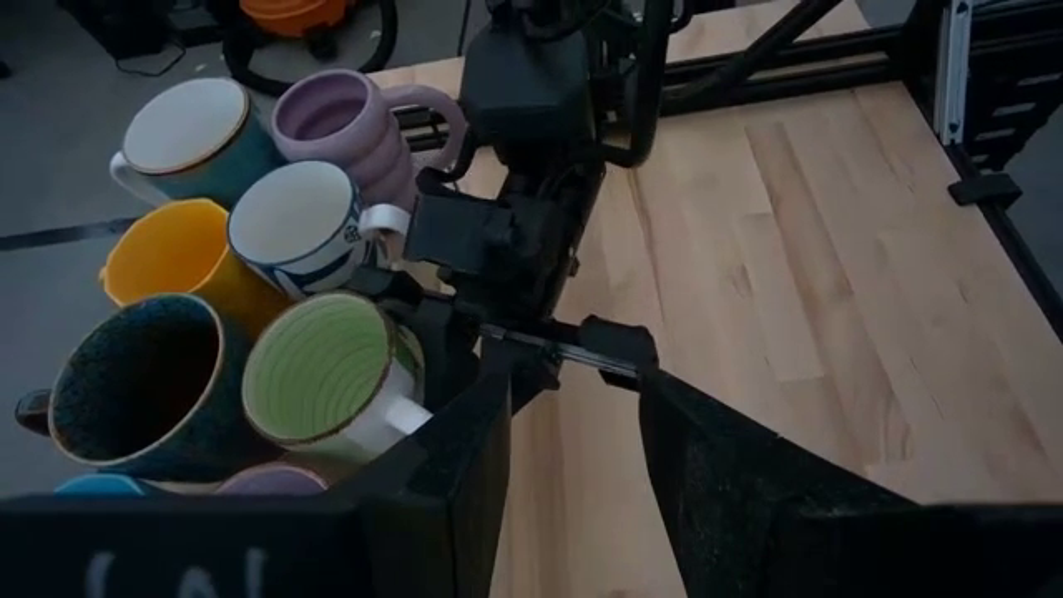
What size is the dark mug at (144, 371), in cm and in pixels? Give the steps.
Actual span ≈ 10.5 cm
Opposite edges: (127, 308), (174, 480)
Span in pixels = sqrt((174 - 127)^2 + (480 - 308)^2) = 178 px
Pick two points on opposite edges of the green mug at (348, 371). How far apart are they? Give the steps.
Actual span ≈ 8.1 cm
Opposite edges: (277, 443), (396, 325)
Span in pixels = sqrt((396 - 277)^2 + (443 - 325)^2) = 168 px
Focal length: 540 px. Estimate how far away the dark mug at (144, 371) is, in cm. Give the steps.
Depth = focal length * actual span / span in pixels = 540 * 10.5 / 178 = 31.9 cm
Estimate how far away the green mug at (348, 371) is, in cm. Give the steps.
Depth = focal length * actual span / span in pixels = 540 * 8.1 / 168 = 26.0 cm
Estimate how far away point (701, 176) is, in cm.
62.1
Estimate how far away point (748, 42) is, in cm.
70.5
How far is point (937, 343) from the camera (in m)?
0.489
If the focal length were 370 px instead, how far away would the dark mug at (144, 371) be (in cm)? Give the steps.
Depth = focal length * actual span / span in pixels = 370 * 10.5 / 178 = 21.8 cm
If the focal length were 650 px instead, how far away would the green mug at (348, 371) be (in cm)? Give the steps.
Depth = focal length * actual span / span in pixels = 650 * 8.1 / 168 = 31.3 cm
